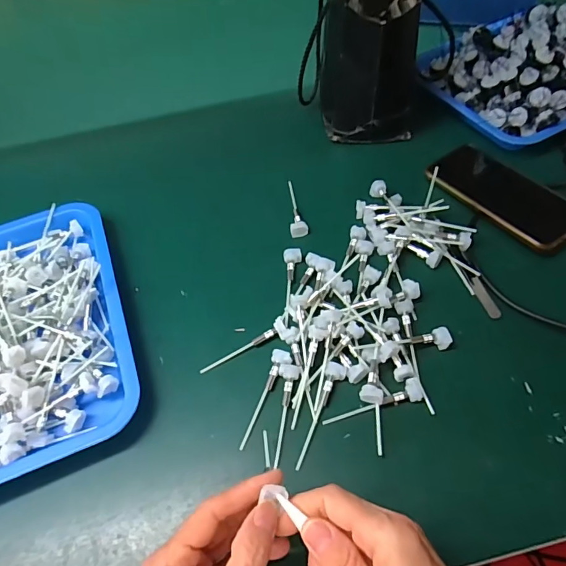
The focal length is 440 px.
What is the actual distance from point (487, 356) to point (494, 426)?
62mm

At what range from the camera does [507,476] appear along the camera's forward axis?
0.333 metres

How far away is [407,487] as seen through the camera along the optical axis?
0.332m

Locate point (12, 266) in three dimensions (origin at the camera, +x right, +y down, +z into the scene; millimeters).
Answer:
(-270, -16, 435)

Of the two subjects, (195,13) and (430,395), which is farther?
(195,13)

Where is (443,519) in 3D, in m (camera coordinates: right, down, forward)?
(0.117, 0.172, 0.317)

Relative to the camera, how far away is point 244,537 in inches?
9.43

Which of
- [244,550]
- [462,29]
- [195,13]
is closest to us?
[244,550]

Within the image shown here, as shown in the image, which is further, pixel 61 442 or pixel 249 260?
pixel 249 260

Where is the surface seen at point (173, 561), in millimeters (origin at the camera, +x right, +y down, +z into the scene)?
(-59, 149, 234)

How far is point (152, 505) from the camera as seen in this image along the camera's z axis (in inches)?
13.42

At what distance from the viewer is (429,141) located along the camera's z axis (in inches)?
21.72

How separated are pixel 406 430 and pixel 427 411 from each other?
0.083 ft

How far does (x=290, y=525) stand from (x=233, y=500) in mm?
37

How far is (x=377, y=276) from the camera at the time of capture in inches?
17.02

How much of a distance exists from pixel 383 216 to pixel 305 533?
32.3 centimetres

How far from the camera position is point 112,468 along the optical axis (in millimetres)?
360

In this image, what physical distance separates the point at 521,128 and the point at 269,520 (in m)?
0.516

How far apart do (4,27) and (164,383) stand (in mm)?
912

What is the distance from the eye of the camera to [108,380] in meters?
0.377

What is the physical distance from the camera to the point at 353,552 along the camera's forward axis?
0.763 feet

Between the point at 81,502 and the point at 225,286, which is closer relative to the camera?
the point at 81,502

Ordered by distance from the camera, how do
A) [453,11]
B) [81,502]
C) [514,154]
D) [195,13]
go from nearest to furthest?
[81,502]
[514,154]
[453,11]
[195,13]
